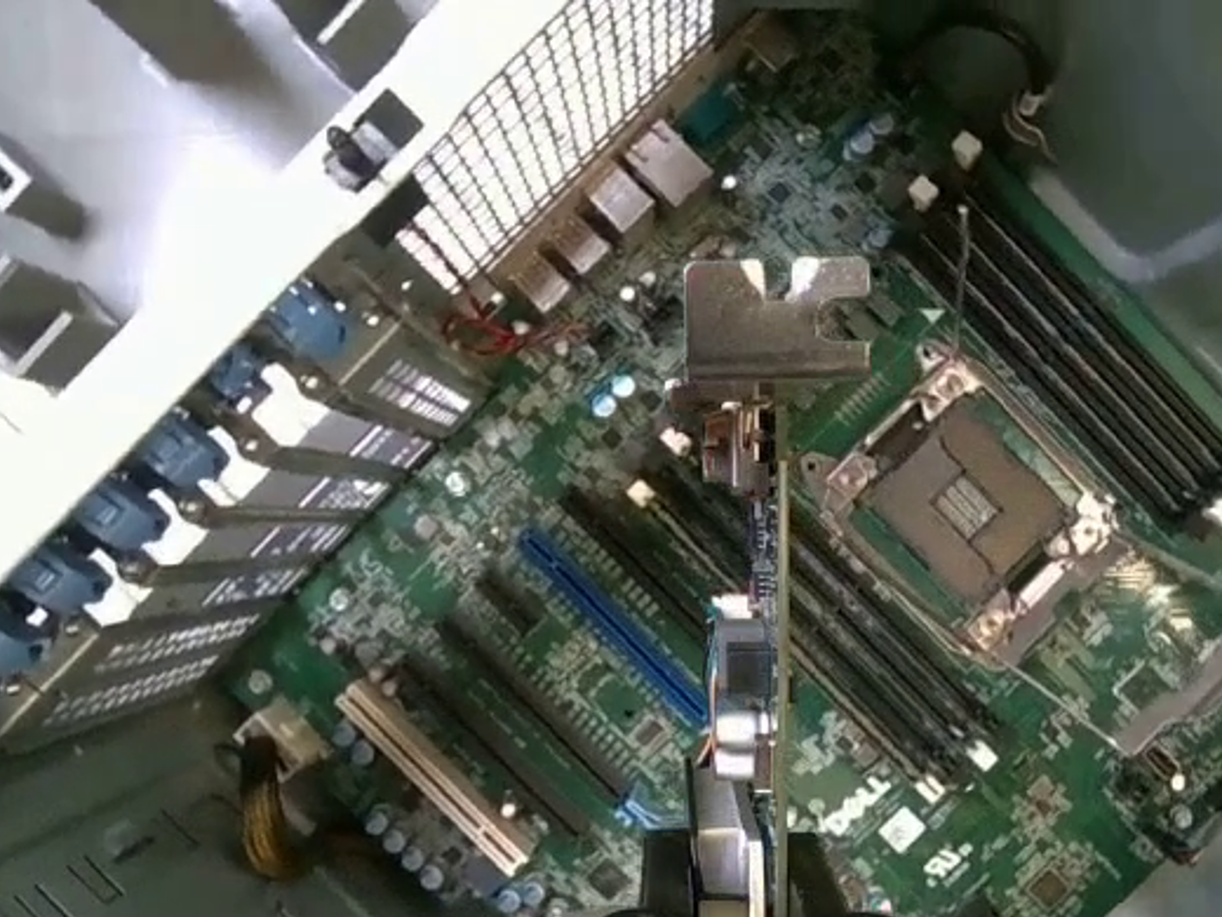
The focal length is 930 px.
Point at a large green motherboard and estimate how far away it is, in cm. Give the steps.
Position in the image: (1032, 824)
Edges: (535, 351), (1120, 899)
Size in pixels = √((1120 - 535)² + (899 - 351)²) = 802 px
Physical size ≈ 28.3 cm
Depth = focal length × physical size / size in pixels = 930 × 28.3 / 802 = 32.8 cm
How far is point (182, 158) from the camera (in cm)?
33.2
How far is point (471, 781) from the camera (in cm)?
32.7
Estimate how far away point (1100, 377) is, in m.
0.316
